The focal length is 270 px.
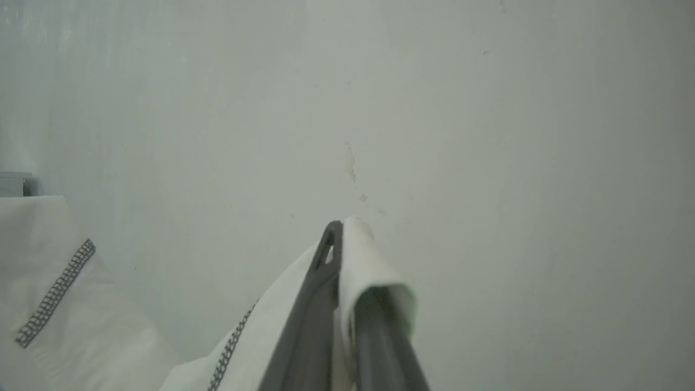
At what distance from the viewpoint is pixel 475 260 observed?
1.505 feet

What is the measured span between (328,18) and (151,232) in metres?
0.802

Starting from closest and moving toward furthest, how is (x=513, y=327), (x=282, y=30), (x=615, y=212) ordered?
(x=615, y=212)
(x=513, y=327)
(x=282, y=30)

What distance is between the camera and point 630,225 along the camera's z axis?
14.58 inches

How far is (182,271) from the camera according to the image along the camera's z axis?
77.6 cm

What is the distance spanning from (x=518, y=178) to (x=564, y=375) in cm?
32.0

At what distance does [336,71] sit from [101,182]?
0.985 meters

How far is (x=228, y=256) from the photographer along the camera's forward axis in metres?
0.699

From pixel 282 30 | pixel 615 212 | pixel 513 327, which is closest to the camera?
pixel 615 212

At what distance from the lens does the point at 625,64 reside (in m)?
0.347

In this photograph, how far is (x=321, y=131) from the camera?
0.554m

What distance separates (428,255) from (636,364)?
13.21 inches

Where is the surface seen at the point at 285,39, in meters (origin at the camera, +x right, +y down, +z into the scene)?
(-0.121, -0.317, 0.541)

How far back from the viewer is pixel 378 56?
1.550 feet

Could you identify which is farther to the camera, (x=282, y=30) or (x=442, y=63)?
(x=282, y=30)

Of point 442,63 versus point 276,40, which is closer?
point 442,63

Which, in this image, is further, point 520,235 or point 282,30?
point 282,30

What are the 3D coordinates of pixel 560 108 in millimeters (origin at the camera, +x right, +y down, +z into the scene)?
(320, -127, 387)

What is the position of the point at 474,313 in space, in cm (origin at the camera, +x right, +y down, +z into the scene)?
(22.4, 20.7, 45.9)

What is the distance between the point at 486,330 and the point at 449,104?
0.390m

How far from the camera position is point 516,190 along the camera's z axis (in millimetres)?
440

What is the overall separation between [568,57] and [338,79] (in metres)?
0.363

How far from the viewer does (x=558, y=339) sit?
40.7cm
